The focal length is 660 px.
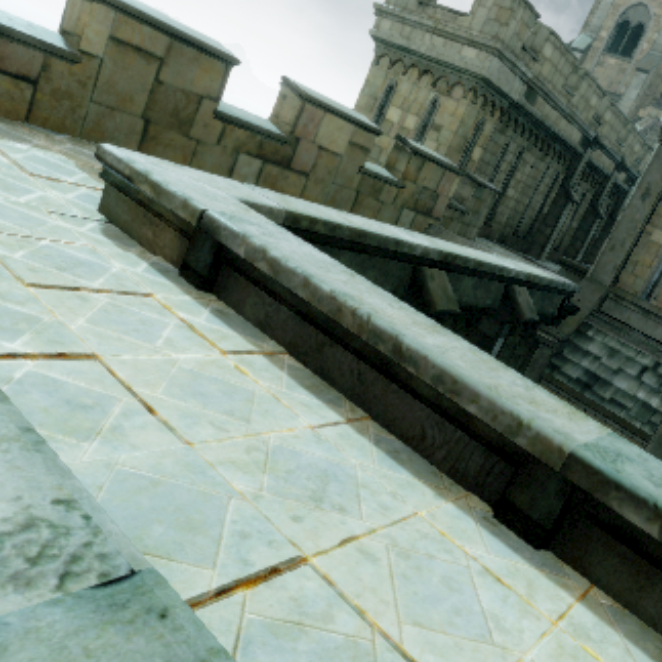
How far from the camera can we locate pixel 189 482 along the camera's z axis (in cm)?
280

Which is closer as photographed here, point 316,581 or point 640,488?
point 316,581

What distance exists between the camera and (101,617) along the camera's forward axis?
1294mm

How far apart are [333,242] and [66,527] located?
6.27 m

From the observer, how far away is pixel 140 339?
3.97 metres

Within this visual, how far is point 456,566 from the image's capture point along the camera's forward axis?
2.99 m

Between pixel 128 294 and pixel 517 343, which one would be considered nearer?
pixel 128 294

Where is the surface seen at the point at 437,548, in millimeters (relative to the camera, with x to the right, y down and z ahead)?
(516, 1033, 3074)

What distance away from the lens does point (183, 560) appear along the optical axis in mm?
2358

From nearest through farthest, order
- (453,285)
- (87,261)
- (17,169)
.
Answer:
(87,261) < (17,169) < (453,285)

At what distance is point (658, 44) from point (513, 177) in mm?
21918

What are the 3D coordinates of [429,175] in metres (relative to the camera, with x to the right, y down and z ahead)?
(2.30, -3.56, 14.87)

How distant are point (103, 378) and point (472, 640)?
213cm

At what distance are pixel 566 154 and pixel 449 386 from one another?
20544 millimetres

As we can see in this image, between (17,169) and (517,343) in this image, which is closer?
(17,169)

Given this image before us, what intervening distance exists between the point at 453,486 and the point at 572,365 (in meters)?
11.9

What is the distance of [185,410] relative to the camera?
3381 millimetres

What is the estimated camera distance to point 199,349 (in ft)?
13.7

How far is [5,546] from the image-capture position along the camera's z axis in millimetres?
1375

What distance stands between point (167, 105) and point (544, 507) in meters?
8.26

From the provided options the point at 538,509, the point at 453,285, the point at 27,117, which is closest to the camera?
the point at 538,509

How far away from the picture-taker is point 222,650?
1328 mm

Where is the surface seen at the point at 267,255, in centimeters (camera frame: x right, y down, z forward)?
(-42, -53, 469)
